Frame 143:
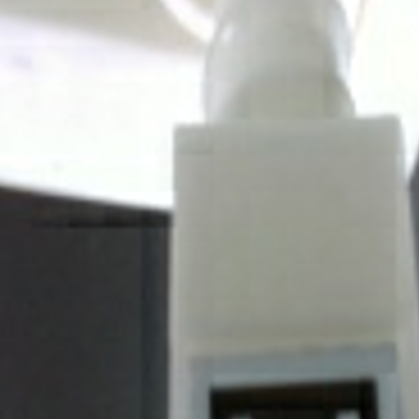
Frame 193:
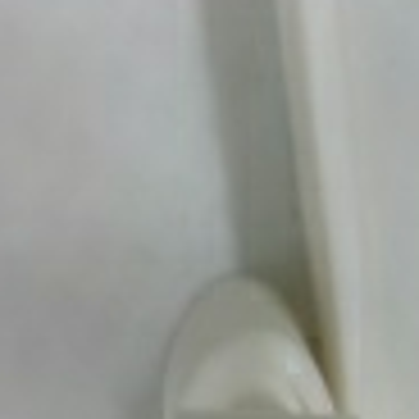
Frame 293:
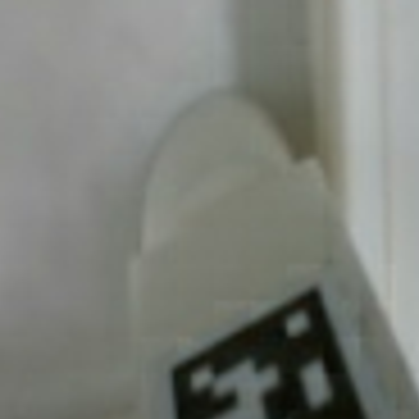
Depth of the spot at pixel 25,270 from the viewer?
142 mm.
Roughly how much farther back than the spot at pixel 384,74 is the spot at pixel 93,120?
23 mm.
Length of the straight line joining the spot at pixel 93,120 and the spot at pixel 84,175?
6 mm.
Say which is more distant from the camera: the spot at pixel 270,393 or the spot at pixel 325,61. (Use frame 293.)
The spot at pixel 325,61.
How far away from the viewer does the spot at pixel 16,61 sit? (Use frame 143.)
141 mm.
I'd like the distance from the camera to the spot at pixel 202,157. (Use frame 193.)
149 mm.
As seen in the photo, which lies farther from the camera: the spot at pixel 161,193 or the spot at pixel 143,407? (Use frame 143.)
The spot at pixel 143,407.
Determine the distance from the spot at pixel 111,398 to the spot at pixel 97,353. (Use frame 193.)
6 mm.
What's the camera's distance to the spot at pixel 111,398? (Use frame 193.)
152 mm.
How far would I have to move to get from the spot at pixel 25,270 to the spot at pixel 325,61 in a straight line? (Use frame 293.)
62 mm.
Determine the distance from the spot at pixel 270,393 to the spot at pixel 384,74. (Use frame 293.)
46 mm.
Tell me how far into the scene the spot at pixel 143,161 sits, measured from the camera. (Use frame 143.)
152 mm.
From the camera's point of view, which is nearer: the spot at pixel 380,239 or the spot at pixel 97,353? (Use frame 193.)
The spot at pixel 380,239.
